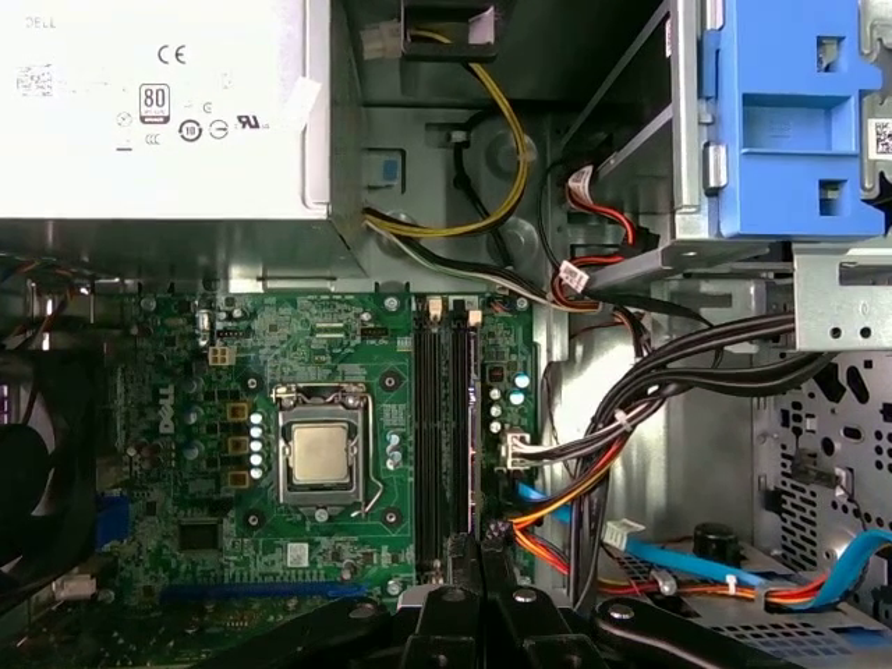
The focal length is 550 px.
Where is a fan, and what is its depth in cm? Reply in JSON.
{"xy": [50, 389], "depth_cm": 22.7}
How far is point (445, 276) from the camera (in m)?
0.31
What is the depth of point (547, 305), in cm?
31.8
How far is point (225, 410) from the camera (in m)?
0.30
